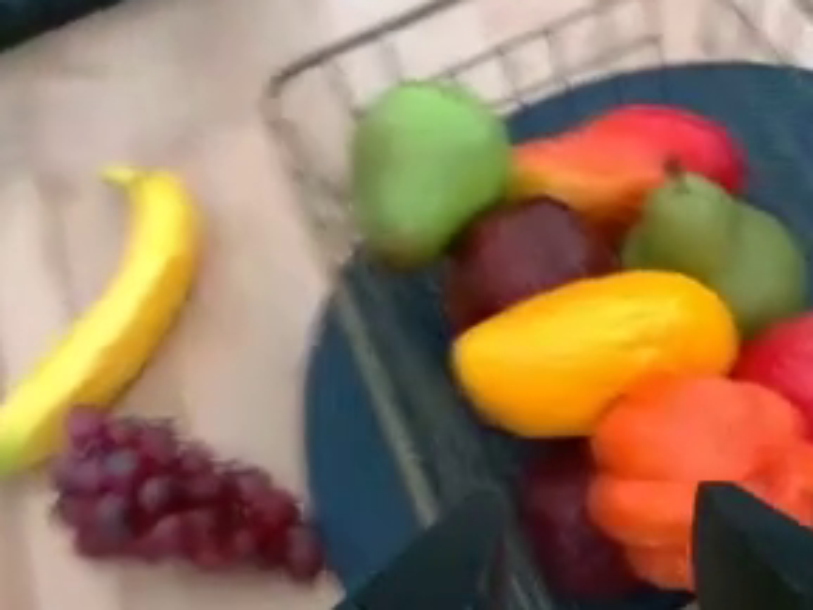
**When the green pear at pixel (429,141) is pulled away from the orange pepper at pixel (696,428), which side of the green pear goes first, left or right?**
Left.

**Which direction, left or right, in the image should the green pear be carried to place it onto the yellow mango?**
Right.

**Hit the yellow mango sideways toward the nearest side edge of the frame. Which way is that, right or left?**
Right.

